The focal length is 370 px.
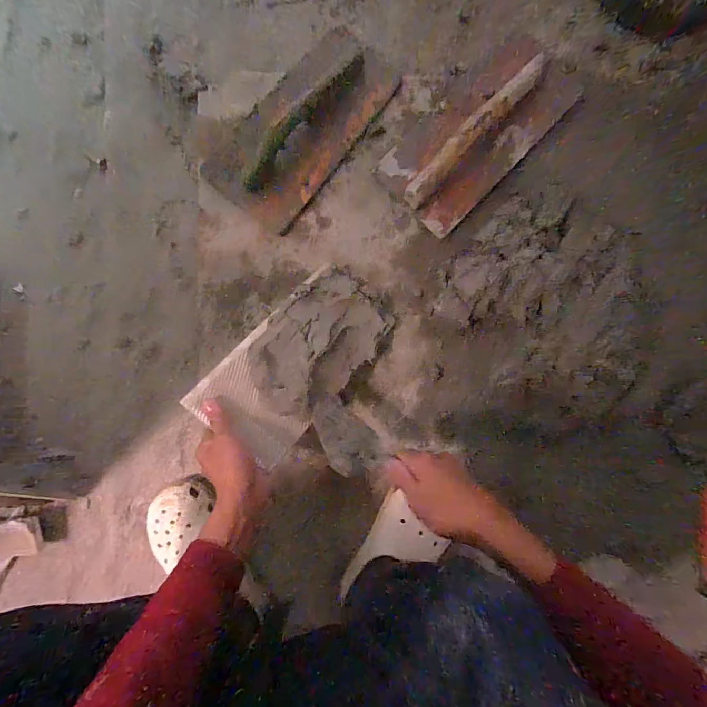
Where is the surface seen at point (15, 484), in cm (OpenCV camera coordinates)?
(-47.2, 18.3, 52.3)

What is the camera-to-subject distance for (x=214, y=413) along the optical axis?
43.3cm

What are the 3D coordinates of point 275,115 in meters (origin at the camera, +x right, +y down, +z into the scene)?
(-0.112, -0.340, 0.535)

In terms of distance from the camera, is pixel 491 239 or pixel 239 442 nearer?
pixel 239 442

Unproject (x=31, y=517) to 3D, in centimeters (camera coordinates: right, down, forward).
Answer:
(-44.3, 22.5, 51.6)

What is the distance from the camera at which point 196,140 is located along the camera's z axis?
1.809 feet

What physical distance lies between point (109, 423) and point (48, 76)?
52.4 cm

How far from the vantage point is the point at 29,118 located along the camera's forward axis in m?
0.554

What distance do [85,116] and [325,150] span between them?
36.3cm

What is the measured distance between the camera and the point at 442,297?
20.49 inches

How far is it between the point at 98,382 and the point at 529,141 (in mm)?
723

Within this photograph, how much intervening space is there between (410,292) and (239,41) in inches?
18.12

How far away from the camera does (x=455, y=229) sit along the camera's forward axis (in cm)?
55.6

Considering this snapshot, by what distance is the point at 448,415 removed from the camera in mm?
553

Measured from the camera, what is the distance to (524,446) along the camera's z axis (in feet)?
1.712

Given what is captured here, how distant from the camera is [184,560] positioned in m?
0.349

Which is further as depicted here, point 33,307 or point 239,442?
point 33,307

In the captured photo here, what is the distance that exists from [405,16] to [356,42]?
93mm

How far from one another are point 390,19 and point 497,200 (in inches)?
12.91

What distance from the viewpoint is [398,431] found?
556 mm

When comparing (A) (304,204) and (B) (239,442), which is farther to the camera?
(A) (304,204)
